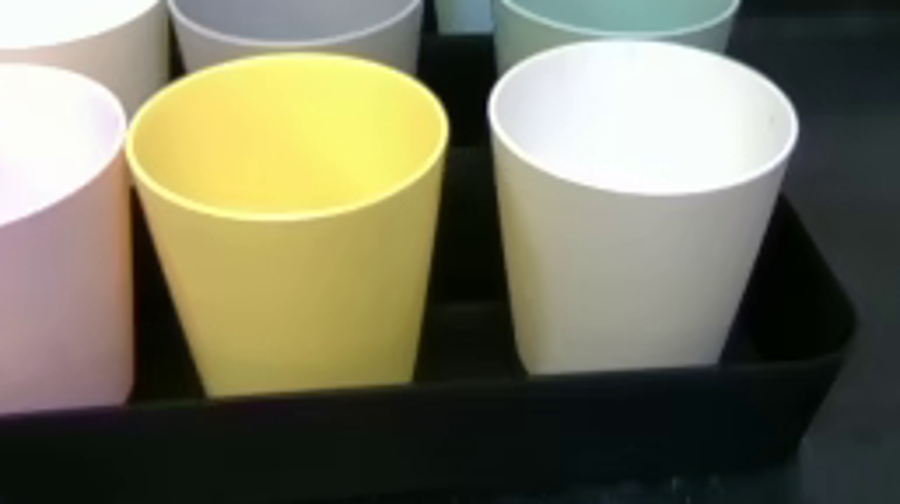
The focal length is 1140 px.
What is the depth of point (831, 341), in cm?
29.6
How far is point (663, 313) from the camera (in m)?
0.286
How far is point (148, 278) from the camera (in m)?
0.324
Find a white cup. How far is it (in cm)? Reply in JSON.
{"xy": [639, 131], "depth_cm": 33.2}
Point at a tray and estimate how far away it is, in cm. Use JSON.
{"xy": [485, 428], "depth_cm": 28.3}
